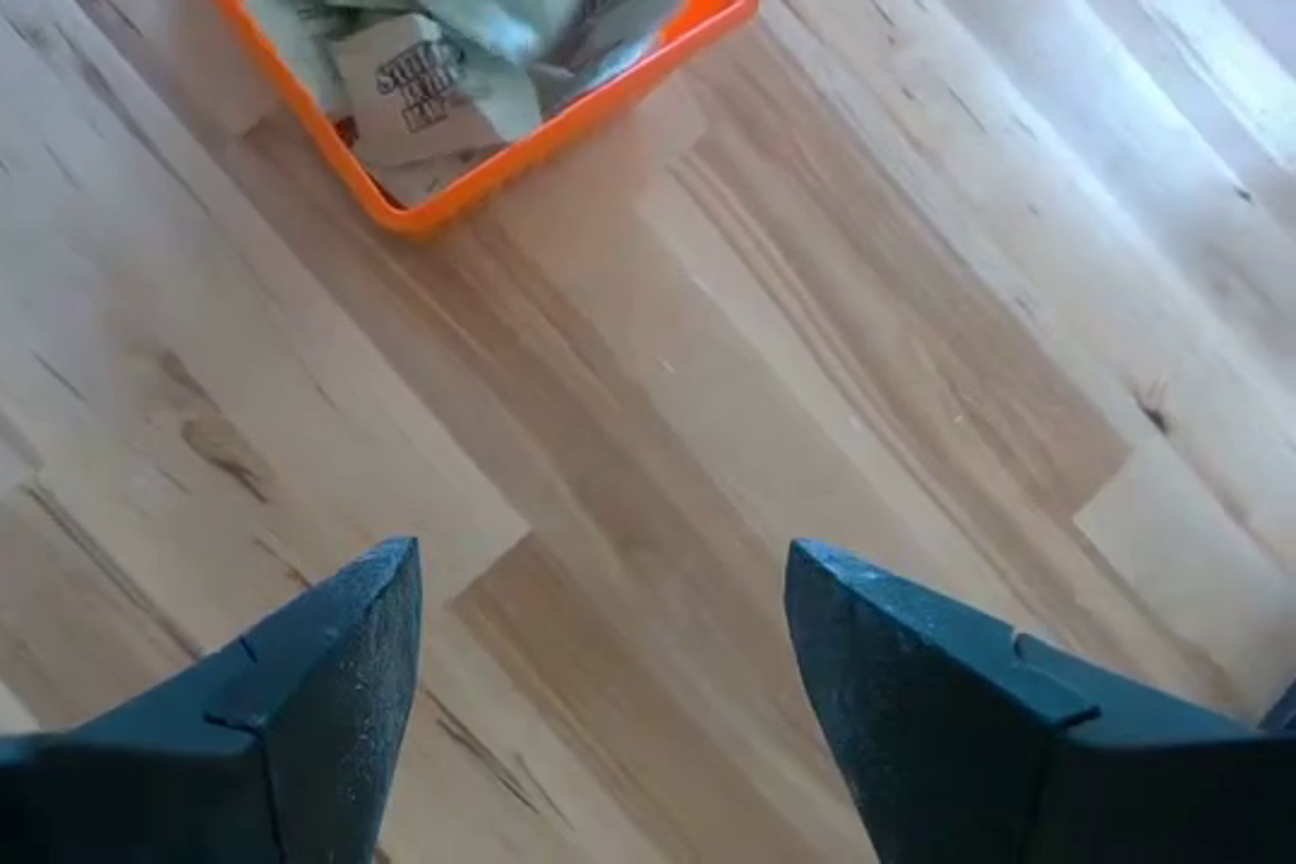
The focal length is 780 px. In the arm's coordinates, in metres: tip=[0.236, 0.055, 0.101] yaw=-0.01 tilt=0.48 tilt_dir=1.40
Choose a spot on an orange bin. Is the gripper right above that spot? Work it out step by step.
Orange bin: at (440, 212)
Going straight down, the gripper lands at: (541, 547)
Error right in the image ≈ -0.028 m
Error up in the image ≈ 0.076 m
Image right, in the arm's axes = (cos(yaw), sin(yaw)) = (cos(-0.01), sin(-0.01)) = (1.000, -0.010)
Image up, in the arm's axes = (-sin(yaw), cos(yaw)) = (0.010, 1.000)
Move = error right × image right + error up × image up = -0.028 × (1.000, -0.010) + 0.076 × (0.010, 1.000) = (-0.027, 0.076) m
New position = tip + move = (0.236, 0.055) + (-0.027, 0.076) = (0.209, 0.131) m
Distance to move = √((-0.027)² + 0.076²) = 0.081 m
Lined up (within 0.02 m)? 0.081 ≥ 0.02, so no
